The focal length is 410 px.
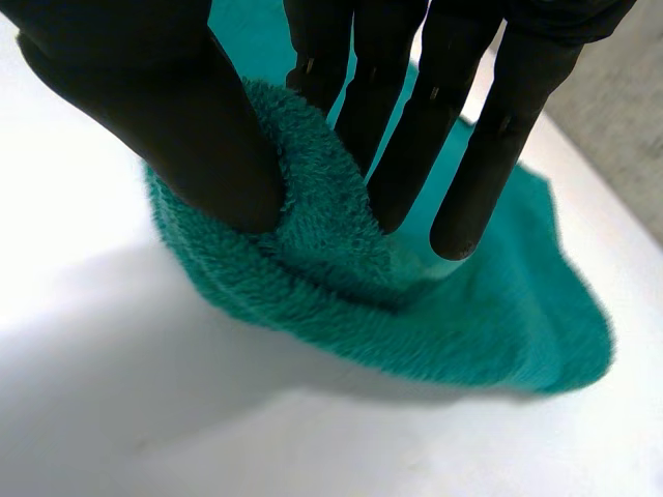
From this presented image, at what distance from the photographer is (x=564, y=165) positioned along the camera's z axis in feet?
1.76

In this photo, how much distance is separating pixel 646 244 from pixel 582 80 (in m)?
0.24

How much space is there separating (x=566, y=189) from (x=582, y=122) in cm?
14.8

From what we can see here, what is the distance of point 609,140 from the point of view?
0.56m

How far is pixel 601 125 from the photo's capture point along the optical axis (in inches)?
22.10

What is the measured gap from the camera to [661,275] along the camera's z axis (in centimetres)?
49.2

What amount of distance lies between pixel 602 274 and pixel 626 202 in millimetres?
206

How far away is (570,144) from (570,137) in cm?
1.2

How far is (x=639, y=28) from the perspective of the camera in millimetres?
510

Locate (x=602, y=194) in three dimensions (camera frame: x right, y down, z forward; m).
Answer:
(0.371, -0.069, 0.546)

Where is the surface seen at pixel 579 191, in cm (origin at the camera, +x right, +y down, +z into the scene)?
(32.2, -6.9, 51.8)

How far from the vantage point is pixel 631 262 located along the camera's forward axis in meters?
0.47

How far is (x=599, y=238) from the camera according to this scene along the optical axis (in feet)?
1.54

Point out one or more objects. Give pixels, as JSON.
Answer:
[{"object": "green towel", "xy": [320, 196]}]

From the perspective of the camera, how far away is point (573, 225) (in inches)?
18.05
